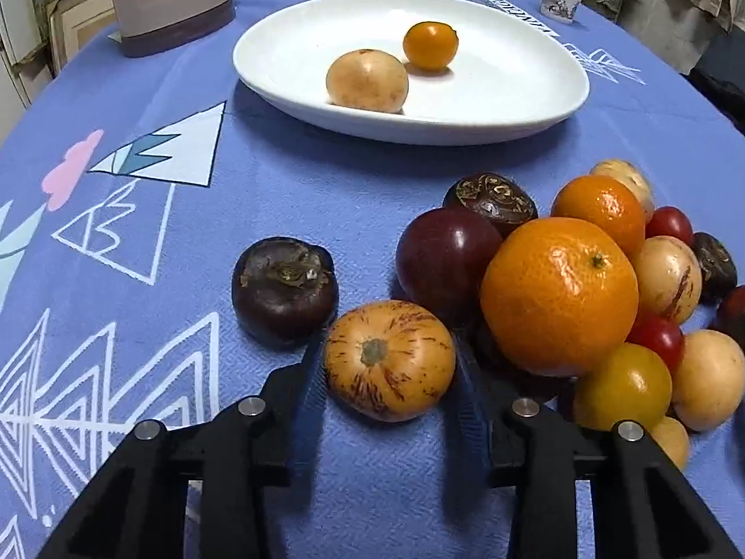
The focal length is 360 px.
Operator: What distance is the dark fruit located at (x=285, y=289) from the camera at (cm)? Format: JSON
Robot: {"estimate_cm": 11.6}
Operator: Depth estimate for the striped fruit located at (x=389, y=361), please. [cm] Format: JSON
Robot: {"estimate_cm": 9.9}
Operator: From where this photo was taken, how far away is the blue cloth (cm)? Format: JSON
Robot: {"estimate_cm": 18.0}
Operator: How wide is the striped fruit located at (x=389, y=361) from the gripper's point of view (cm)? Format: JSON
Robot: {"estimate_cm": 4.0}
